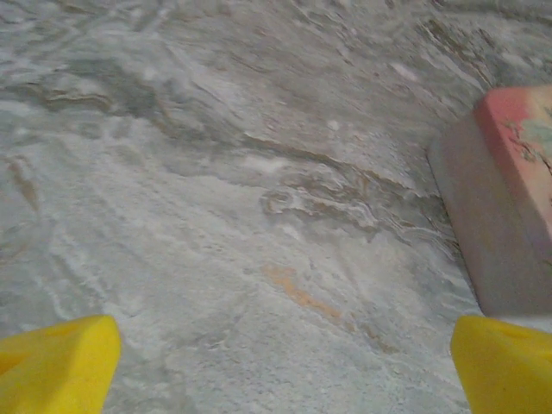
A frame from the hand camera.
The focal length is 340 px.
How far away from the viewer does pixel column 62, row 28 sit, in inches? Approximately 12.1 in
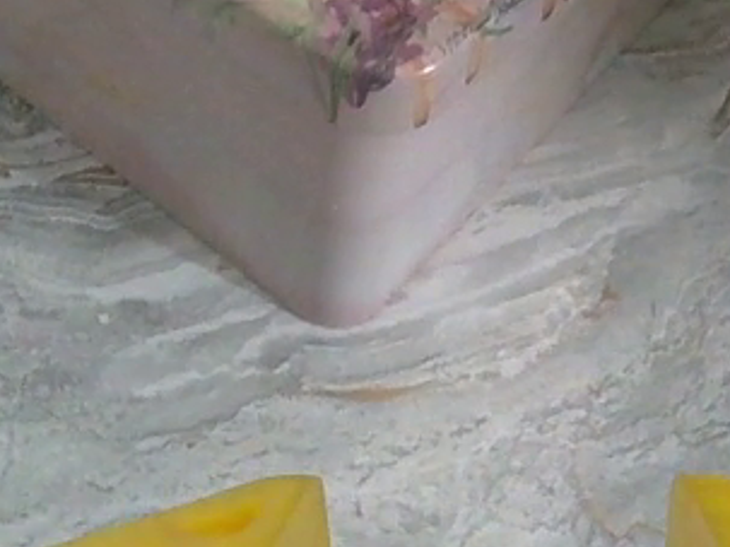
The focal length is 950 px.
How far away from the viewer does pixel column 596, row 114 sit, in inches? Approximately 10.1 in
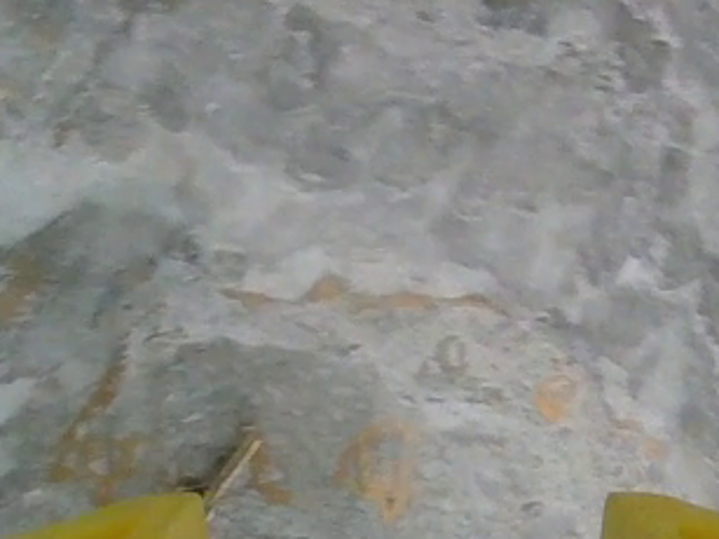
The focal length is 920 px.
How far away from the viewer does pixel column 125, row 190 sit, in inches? Approximately 5.8 in
